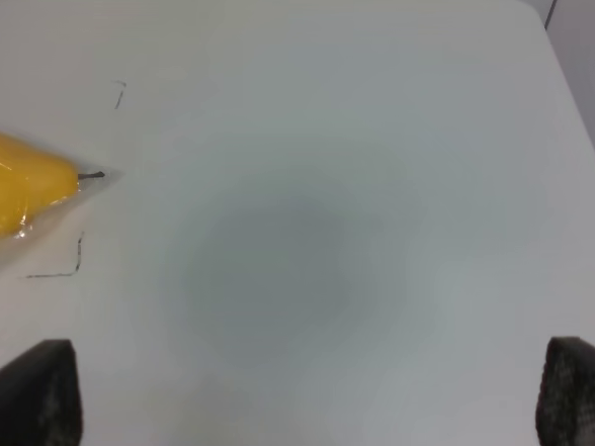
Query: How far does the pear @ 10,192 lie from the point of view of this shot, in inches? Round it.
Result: 17 in
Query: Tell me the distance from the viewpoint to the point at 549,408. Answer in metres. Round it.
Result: 0.12 m
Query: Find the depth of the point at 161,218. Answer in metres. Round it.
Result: 0.48 m
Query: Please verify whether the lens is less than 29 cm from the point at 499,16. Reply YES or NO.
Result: NO
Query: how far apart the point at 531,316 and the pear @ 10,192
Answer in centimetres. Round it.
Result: 37 cm
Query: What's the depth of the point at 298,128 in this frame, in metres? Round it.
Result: 0.55 m
